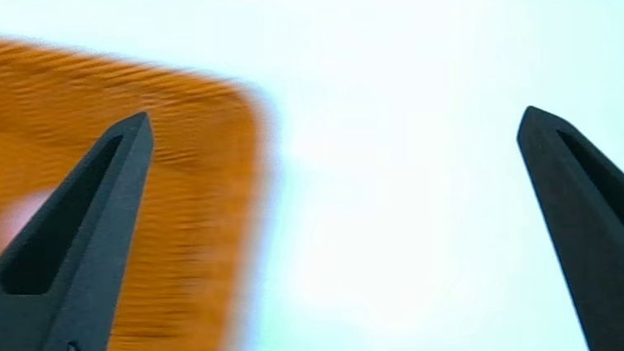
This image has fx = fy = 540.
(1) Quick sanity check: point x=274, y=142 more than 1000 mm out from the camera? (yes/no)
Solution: no
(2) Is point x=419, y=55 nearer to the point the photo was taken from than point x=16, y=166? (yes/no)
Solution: no
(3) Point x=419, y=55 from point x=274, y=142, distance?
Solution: Approximately 161 mm.
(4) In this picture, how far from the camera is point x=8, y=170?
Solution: I'd say 428 mm.
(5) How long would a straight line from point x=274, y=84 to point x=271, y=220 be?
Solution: Straight line: 123 mm.
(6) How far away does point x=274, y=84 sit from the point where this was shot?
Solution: Estimated at 475 mm.
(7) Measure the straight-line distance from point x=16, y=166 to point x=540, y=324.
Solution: My estimate is 441 mm.
